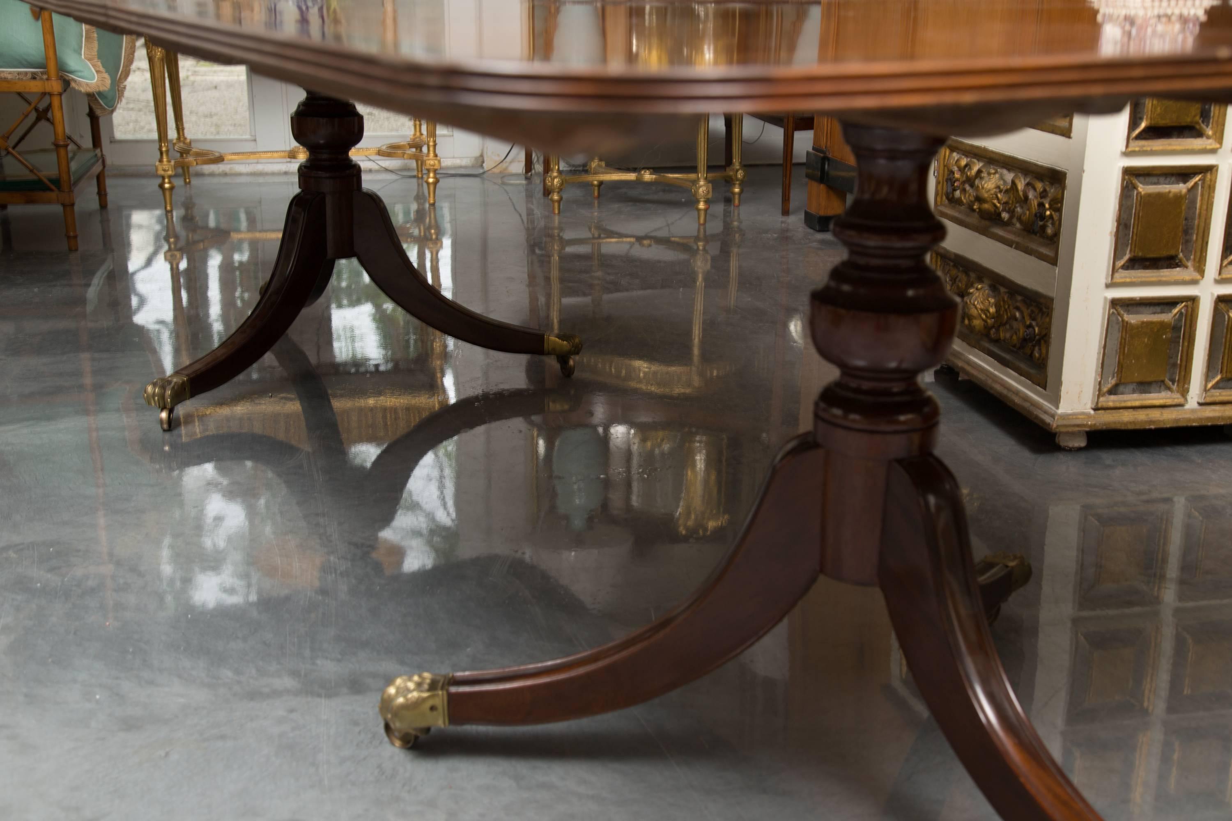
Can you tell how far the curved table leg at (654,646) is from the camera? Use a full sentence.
Seen from the camera, the curved table leg at (654,646) lies at a depth of 219 centimetres.
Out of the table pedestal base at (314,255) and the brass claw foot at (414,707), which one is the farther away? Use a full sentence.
Seen from the camera, of the table pedestal base at (314,255) and the brass claw foot at (414,707) the further one is the table pedestal base.
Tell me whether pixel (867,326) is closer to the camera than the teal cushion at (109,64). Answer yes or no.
yes
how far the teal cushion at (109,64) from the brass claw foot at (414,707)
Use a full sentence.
The estimated distance from the brass claw foot at (414,707) to the teal cushion at (109,64) is 255 centimetres.
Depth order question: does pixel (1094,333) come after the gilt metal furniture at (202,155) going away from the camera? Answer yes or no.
no
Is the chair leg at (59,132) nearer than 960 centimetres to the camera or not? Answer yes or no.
yes
